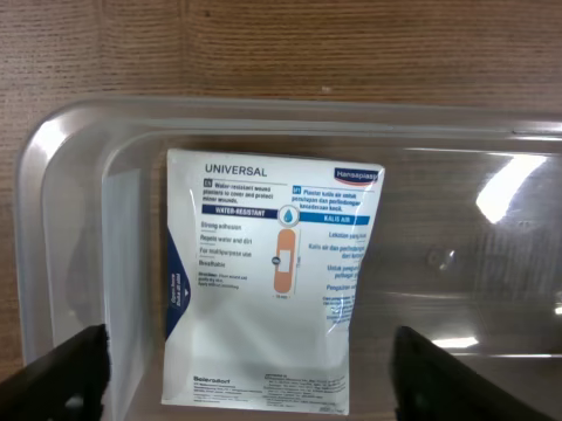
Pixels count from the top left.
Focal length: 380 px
Of the spot at 478,352 and the spot at 306,193, the camera is closer to the spot at 306,193.
The spot at 460,261 is at a depth of 203 millimeters.
Going straight from the spot at 460,261 to the spot at 306,193 covers 116 millimeters.
The scene depth at the spot at 506,81 is 189 millimeters.
Going straight from the spot at 478,352 to the spot at 110,143 covers 222 millimeters.
